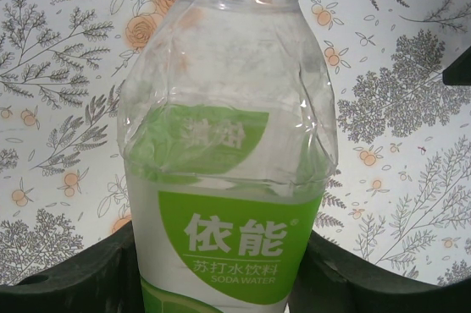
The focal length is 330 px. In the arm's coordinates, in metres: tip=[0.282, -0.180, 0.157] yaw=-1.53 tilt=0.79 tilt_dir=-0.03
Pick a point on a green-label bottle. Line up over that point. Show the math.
Green-label bottle: at (227, 183)
Going straight down, the gripper lands at: (218, 217)
Offset right in the picture: about -0.001 m
Offset up in the picture: about 0.021 m
Picture right, in the arm's axes = (cos(yaw), sin(yaw)) = (cos(-1.53), sin(-1.53)) = (0.041, -0.999)
Picture up, in the arm's axes = (-sin(yaw), cos(yaw)) = (0.999, 0.041)
Move = offset right * picture right + offset up * picture up = -0.001 * (0.041, -0.999) + 0.021 * (0.999, 0.041) = (0.021, 0.002) m
New position = tip + move = (0.282, -0.180) + (0.021, 0.002) = (0.303, -0.178) m
Length of the move = sqrt(0.021^2 + 0.002^2) = 0.021 m
Lined up before the move (within 0.02 m)? 0.021 >= 0.02, so no
